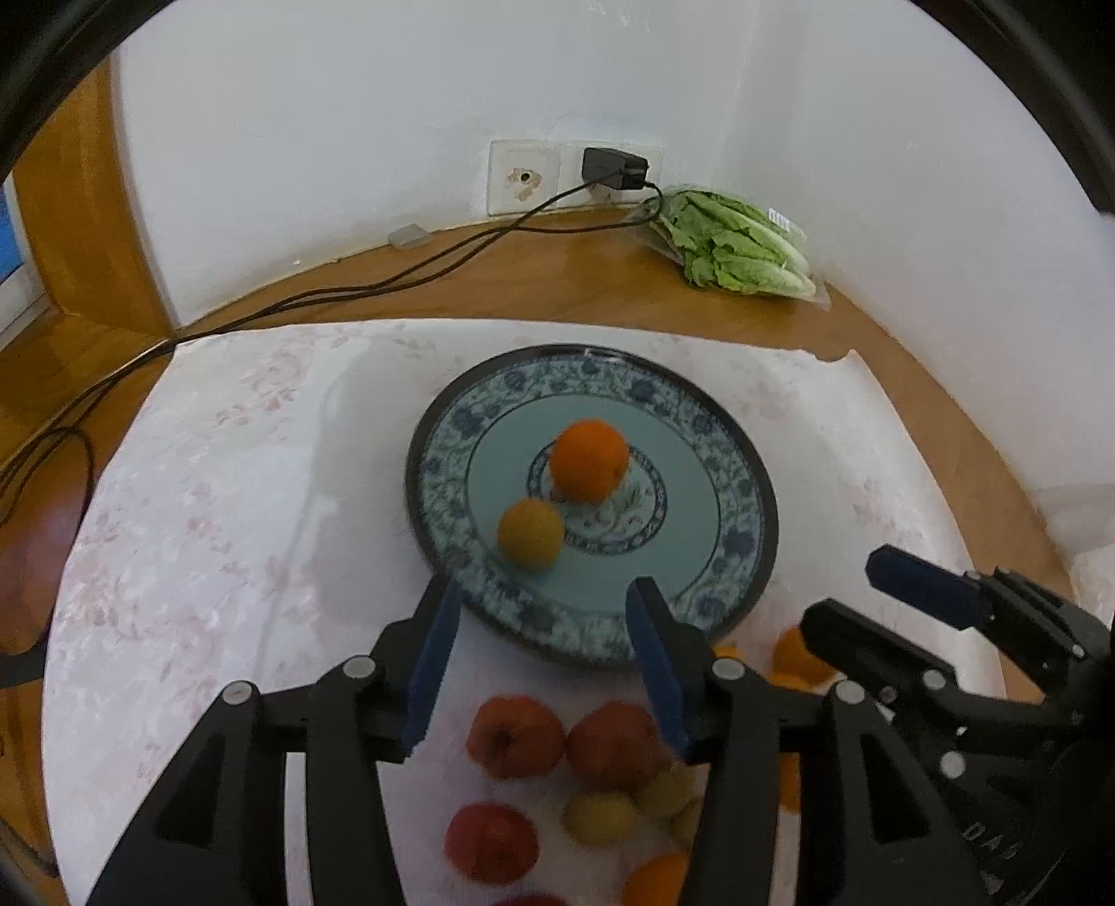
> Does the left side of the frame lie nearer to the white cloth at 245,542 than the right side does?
yes
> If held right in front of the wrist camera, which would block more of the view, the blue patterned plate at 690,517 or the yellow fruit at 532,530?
the blue patterned plate
